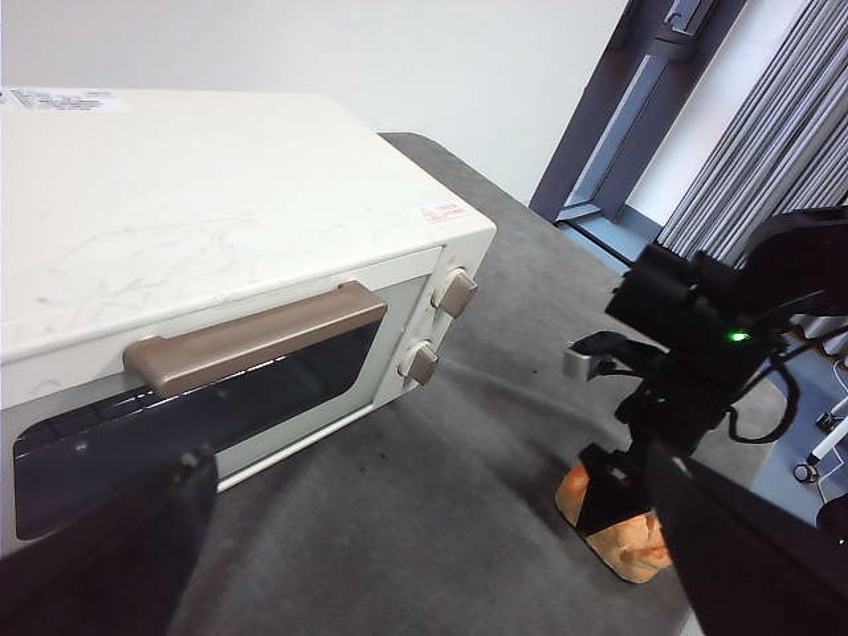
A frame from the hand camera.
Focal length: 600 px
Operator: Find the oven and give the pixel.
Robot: (213, 239)
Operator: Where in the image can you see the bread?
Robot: (643, 546)
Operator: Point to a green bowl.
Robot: green bowl not visible
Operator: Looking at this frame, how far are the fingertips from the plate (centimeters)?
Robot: no plate in view
